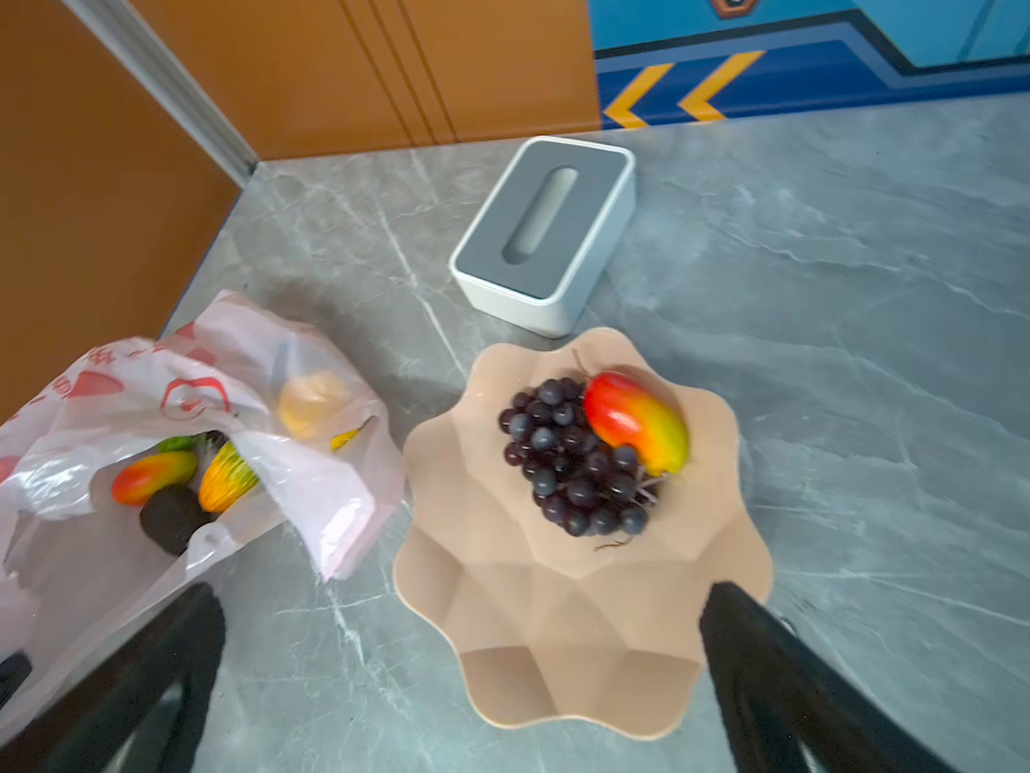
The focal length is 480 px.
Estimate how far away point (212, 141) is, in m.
0.786
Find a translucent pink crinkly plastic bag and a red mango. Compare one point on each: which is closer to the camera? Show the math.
Translucent pink crinkly plastic bag: at (241, 382), depth ≈ 43.4 cm
Red mango: at (628, 417), depth ≈ 33.3 cm
Depths: 33.3 < 43.4
Closer to the camera: red mango
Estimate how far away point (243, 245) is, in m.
0.716
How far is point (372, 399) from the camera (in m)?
0.436
